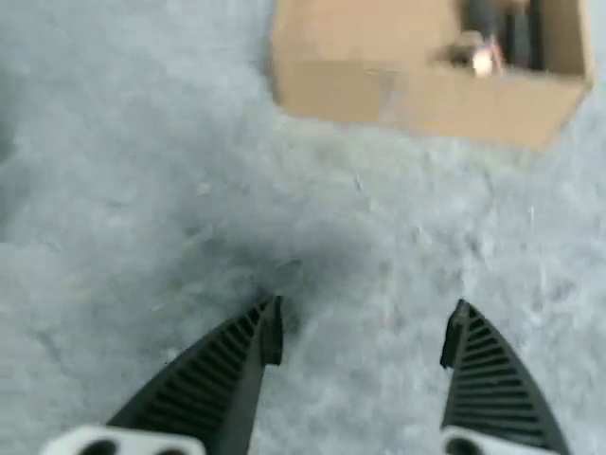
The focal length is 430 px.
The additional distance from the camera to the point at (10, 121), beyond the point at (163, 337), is 2 in.
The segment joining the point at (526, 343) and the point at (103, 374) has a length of 8 in.
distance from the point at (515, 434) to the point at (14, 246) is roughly 9 in
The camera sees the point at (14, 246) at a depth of 9 in.
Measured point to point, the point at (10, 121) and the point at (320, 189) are 7 in apart.
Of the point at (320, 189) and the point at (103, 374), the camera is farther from the point at (320, 189).
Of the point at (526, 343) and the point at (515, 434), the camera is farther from the point at (526, 343).
